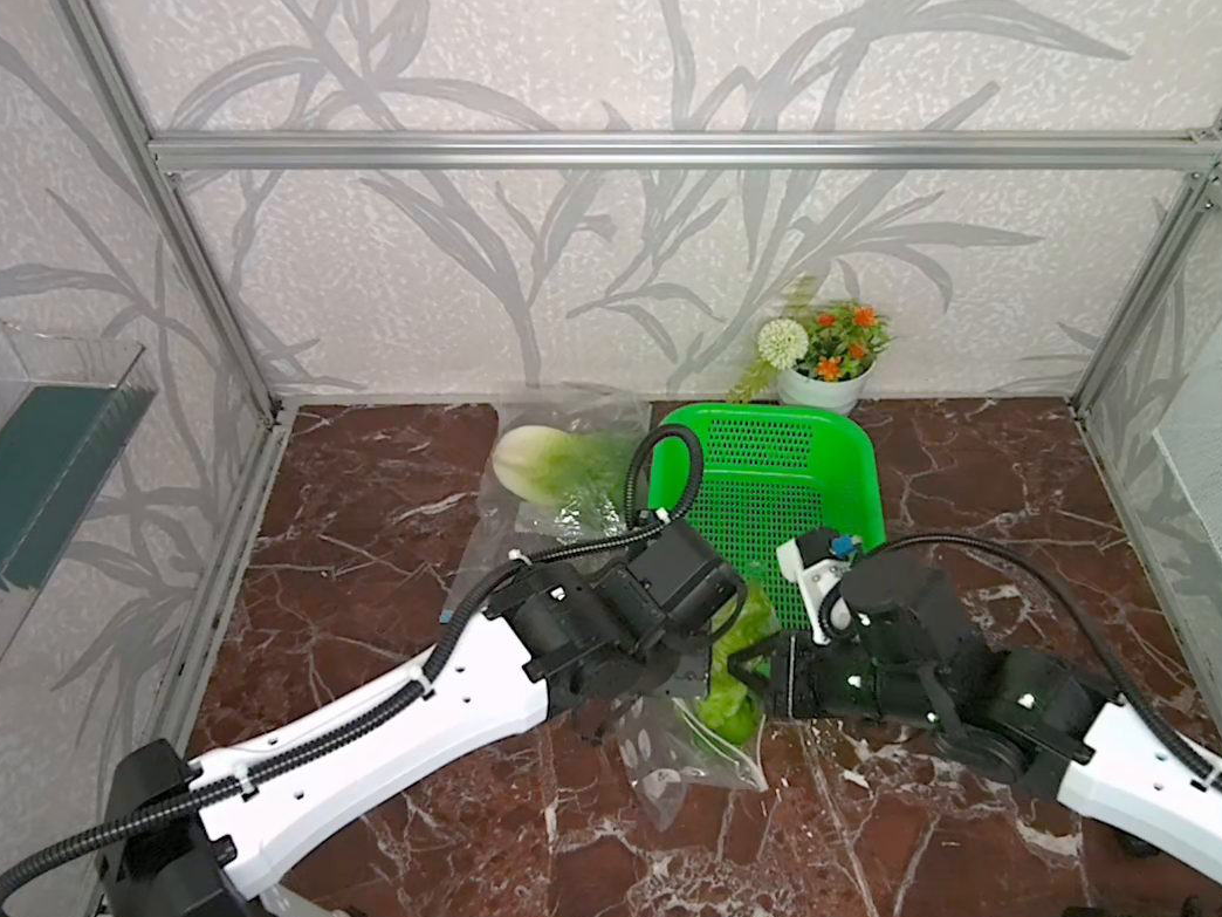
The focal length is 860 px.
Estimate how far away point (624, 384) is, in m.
1.249
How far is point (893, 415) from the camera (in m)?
1.216
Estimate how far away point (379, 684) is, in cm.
46.9
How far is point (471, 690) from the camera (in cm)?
47.3
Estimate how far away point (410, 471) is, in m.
1.153
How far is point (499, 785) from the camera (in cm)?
88.7
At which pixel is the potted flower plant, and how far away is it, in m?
(822, 360), 1.101 m
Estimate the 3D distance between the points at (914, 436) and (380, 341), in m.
0.752
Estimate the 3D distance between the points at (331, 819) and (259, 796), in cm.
3.9
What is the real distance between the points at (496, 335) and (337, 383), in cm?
25.4
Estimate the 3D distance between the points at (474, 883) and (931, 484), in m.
0.741
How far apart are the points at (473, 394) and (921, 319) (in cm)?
64.3
